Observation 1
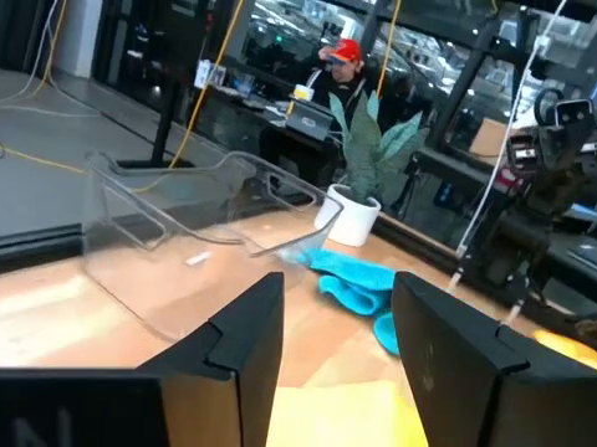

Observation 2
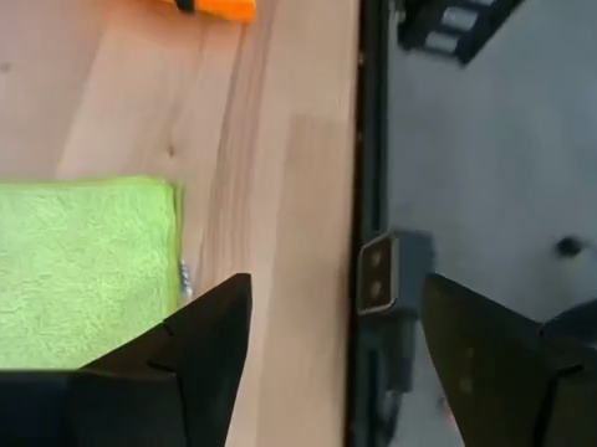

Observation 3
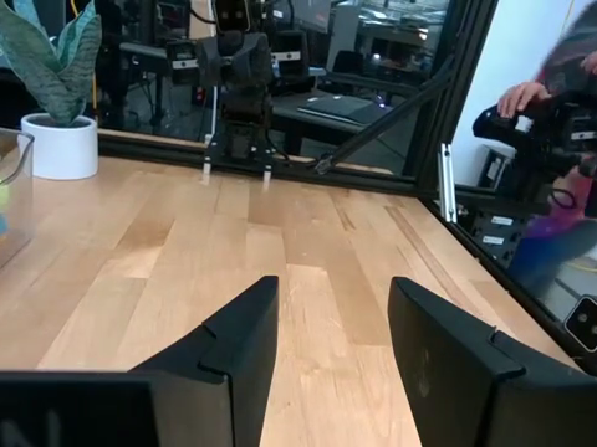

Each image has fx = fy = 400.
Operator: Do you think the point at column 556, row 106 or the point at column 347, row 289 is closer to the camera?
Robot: Looks like the point at column 347, row 289.
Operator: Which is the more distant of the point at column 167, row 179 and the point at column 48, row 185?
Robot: The more distant is the point at column 167, row 179.
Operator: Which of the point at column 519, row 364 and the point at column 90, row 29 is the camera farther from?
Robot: The farther one is the point at column 90, row 29.
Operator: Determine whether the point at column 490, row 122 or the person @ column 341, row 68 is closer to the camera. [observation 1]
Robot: Should be the point at column 490, row 122.
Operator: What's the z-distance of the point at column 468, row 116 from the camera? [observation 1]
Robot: 1.39 metres from the camera.
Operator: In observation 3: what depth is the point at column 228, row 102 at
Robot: I'd say 0.66 metres.
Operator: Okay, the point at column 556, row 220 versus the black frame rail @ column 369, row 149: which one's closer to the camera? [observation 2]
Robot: The black frame rail @ column 369, row 149 is in front.
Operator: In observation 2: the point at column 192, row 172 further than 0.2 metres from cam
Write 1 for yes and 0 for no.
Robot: 1
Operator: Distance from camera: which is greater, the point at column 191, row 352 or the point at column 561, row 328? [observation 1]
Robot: The point at column 561, row 328, by depth.
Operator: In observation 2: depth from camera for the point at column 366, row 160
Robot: It's roughly 0.30 metres from the lens.
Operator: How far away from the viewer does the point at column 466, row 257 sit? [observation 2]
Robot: Looks like 1.28 metres.
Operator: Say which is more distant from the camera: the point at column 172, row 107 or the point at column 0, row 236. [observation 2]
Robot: The point at column 172, row 107 is further.
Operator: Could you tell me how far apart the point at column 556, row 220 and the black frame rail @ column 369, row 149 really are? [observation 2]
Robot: About 1.40 metres apart.
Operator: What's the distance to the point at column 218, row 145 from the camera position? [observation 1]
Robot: It's about 3.79 metres away.
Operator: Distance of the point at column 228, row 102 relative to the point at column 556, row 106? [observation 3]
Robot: The distance is about 0.60 metres.
